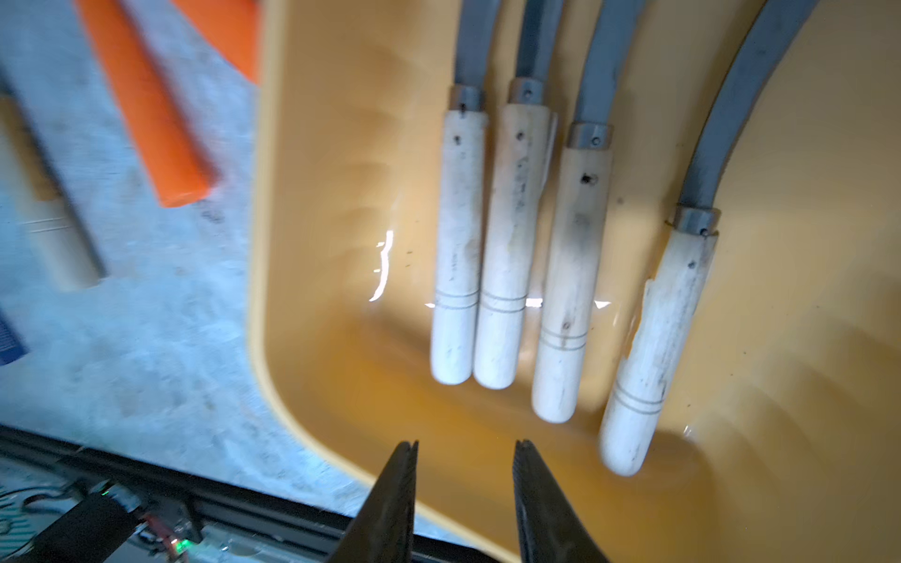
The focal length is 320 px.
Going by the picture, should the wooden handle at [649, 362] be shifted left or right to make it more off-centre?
Right
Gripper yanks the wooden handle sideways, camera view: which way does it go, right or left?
Left
